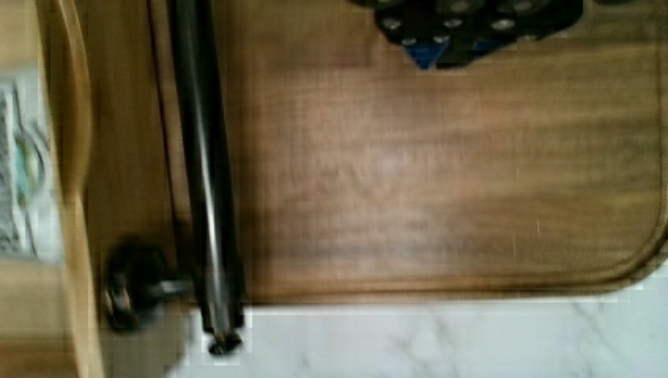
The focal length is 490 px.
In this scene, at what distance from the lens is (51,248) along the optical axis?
28.0 centimetres

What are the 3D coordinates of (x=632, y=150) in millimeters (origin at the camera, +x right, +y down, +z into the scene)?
(171, -20, 286)

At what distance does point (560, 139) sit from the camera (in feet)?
0.947

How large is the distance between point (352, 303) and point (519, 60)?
7.05 inches

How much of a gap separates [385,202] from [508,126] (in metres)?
0.086

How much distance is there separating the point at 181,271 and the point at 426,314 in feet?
0.525

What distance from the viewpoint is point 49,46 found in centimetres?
21.7

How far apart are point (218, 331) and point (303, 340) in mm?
98

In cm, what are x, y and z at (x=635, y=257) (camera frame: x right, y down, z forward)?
(17.6, 4.4, 29.2)

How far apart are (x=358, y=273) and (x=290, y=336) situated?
69mm

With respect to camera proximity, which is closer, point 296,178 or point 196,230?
point 196,230

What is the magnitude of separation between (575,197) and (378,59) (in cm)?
14.4

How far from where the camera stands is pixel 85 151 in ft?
0.740

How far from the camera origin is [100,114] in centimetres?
23.9

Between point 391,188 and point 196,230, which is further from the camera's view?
point 391,188

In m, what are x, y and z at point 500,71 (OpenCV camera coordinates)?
(0.094, -0.067, 0.289)

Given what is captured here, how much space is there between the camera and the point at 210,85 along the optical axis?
240 millimetres

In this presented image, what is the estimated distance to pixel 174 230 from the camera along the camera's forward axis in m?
0.310

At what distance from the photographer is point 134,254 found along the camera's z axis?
9.70 inches

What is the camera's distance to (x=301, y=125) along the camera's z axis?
304 mm
